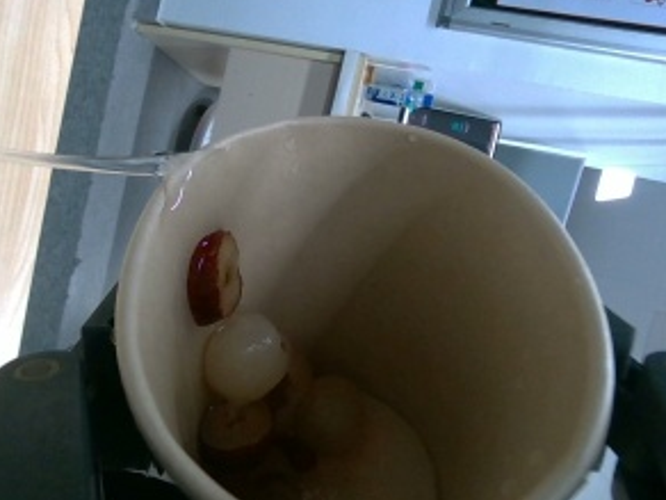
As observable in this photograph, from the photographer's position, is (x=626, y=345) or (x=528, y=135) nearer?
(x=626, y=345)

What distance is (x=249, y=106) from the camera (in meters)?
1.453

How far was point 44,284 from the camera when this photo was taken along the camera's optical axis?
4.354 ft

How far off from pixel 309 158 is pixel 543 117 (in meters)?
1.688

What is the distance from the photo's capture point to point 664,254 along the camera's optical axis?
6.981ft

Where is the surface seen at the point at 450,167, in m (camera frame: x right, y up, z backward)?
(0.023, 0.016, -0.100)

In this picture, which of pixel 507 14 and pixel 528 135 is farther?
pixel 528 135

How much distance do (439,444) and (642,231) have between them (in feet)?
7.717

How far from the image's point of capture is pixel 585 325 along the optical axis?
0.079m

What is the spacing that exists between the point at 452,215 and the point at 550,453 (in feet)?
0.160

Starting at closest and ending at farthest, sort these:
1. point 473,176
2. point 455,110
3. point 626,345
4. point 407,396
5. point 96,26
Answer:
1. point 626,345
2. point 473,176
3. point 407,396
4. point 96,26
5. point 455,110

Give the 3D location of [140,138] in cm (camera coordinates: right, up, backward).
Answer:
(-65.9, 38.2, -163.4)

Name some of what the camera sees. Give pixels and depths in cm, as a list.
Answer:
- cup (448, 265): 11.2 cm
- red date slice (215, 277): 9.4 cm

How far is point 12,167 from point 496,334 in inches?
16.82

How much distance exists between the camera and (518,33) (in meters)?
1.328

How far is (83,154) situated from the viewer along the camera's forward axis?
135.8 cm

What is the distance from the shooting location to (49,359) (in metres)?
0.067

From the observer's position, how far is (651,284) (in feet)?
7.077
